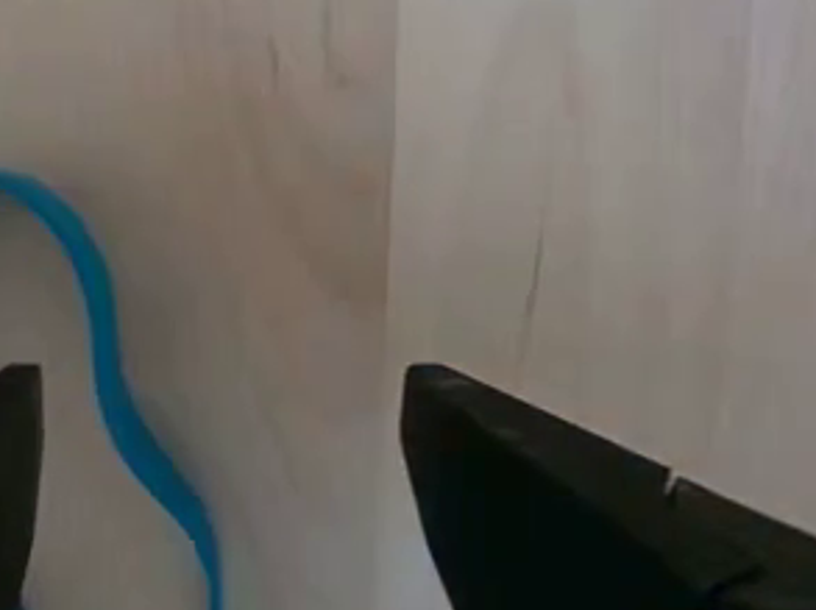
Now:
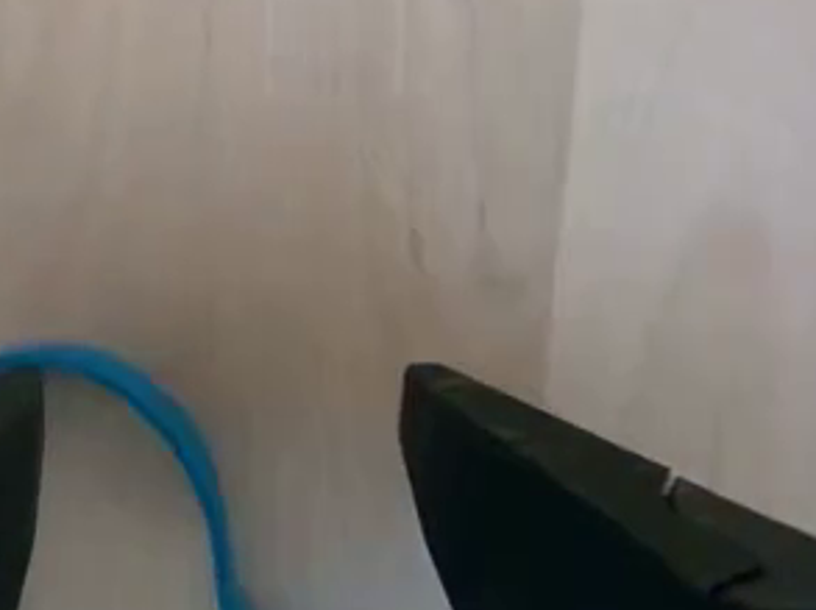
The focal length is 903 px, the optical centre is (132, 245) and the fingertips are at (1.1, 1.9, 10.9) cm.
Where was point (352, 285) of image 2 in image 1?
[218, 96]
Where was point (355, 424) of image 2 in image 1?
[230, 232]
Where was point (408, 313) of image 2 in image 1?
[269, 116]
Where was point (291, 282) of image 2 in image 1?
[165, 98]
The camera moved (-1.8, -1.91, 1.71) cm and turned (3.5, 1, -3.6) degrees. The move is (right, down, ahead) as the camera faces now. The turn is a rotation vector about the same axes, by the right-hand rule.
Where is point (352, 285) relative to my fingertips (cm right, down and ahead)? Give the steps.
Match in image 1: (218, 96)
Lens distortion: small
Without the rotation = (218, 96) rotated by (-3.5, -1, 3.6) degrees = (209, 157)
Shift in x = 209 − 352 = -143 px
Pixels from centre = 209 − 132 = 77 px
Depth = (focal length × move right − pixels from centre × move ahead) / shift = (903 × (-1.8) − 77 × 1.71) / (-143) = (-1625.4 − 131.67) / (-143) = -1757.07 / (-143) = 12.3 cm
Right of the camera = (x − centre x) × depth / focal length = (352 − 132) × 12.3 / 903 = 3.0 cm
Down from the camera = (y − centre y) × depth / focal length = (285 − 245) × 12.3 / 903 = 0.5 cm
From the fingertips = (right, down, depth) − fingertips = (3.0, 0.5, 12.3) − (1.1, 1.9, 10.9) = (1.9, -1.4, 1.4) cm
Between the fingers? no
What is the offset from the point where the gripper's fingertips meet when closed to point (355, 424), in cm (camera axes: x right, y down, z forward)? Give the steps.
Match in image 1: (230, 232)
Lens distortion: small
Without the rotation = (230, 232) rotated by (-3.5, -1, 3.6) degrees = (213, 293)
Shift in x = 213 − 355 = -142 px
Pixels from centre = 213 − 132 = 81 px
Depth = (focal length × move right − pixels from centre × move ahead) / shift = (903 × (-1.8) − 81 × 1.71) / (-142) = (-1625.4 − 138.51) / (-142) = -1763.91 / (-142) = 12.4 cm
Right of the camera = (x − centre x) × depth / focal length = (355 − 132) × 12.4 / 903 = 3.1 cm
Down from the camera = (y − centre y) × depth / focal length = (424 − 245) × 12.4 / 903 = 2.5 cm
From the fingertips = (right, down, depth) − fingertips = (3.1, 2.5, 12.4) − (1.1, 1.9, 10.9) = (2.0, 0.6, 1.5) cm
Between the fingers? maybe
